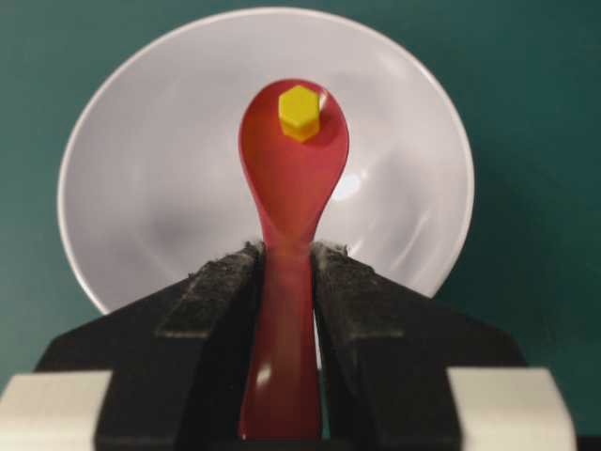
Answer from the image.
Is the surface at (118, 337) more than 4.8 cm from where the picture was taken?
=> Yes.
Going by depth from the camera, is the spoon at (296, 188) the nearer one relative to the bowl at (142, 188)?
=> Yes.
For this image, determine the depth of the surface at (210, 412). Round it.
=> Approx. 9 cm.
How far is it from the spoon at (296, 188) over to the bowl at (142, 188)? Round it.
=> Approx. 10 cm.
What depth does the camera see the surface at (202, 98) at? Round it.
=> Approx. 27 cm.
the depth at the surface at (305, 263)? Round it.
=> Approx. 15 cm.
